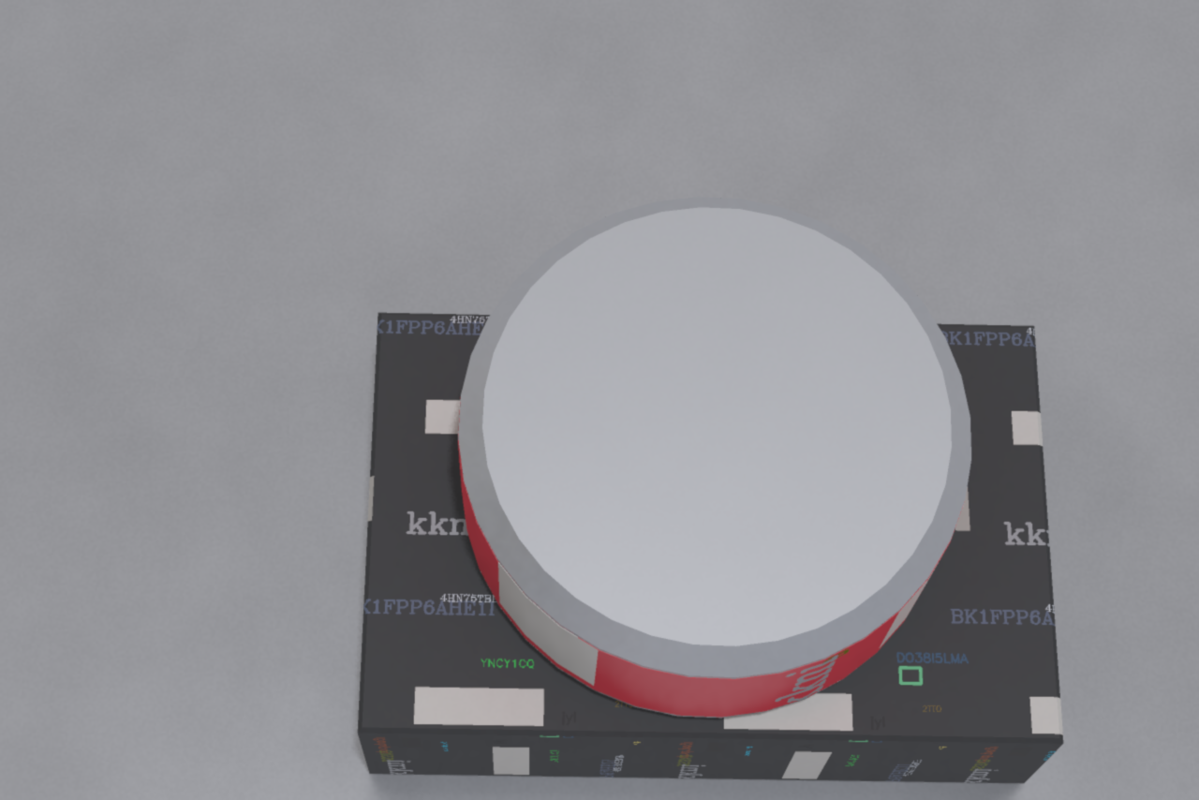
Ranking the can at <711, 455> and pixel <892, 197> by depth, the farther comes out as pixel <892, 197>.
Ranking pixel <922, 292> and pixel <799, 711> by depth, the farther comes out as pixel <922, 292>.
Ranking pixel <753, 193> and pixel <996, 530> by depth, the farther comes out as pixel <753, 193>.
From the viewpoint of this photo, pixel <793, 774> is 408mm away.
